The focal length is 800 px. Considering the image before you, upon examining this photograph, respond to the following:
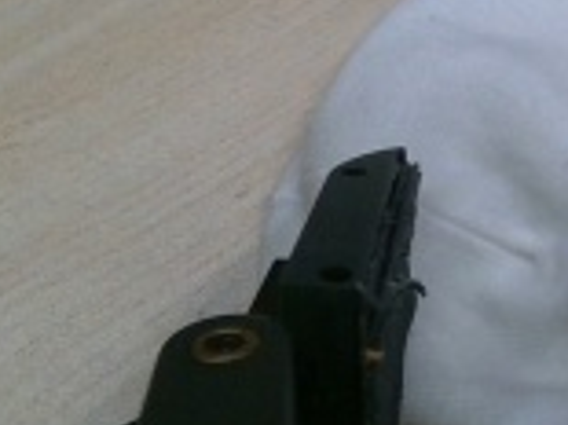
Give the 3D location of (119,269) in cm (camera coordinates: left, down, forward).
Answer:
(2.2, 0.8, 11.9)

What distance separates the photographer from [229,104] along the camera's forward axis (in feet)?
0.43

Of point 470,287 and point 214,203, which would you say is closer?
point 470,287

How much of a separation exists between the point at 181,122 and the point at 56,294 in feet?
0.10

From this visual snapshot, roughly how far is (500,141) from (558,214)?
13 millimetres

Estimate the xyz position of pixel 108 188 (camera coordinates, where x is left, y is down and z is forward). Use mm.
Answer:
(25, -4, 125)

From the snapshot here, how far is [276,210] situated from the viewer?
0.12 metres

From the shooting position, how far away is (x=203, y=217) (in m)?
0.12

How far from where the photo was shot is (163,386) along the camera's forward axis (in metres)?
0.07

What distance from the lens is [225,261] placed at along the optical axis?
119 mm

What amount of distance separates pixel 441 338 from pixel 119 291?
0.154 ft

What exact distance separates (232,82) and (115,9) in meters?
0.02

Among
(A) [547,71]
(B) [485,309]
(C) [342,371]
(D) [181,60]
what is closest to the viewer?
(C) [342,371]

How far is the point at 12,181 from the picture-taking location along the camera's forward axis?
12.6 centimetres

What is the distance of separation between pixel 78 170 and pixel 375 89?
0.05m

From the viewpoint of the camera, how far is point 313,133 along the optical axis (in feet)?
0.39

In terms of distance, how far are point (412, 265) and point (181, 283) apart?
0.04 meters

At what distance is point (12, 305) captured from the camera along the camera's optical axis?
11.7 cm

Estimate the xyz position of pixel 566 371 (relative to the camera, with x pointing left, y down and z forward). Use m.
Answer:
(-0.033, 0.019, 0.091)

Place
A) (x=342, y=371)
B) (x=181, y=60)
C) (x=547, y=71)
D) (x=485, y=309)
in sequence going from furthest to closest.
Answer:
(x=181, y=60) > (x=547, y=71) > (x=485, y=309) > (x=342, y=371)

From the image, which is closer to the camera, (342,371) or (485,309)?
(342,371)

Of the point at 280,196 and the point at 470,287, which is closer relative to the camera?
the point at 470,287

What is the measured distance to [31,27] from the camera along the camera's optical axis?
0.14 meters
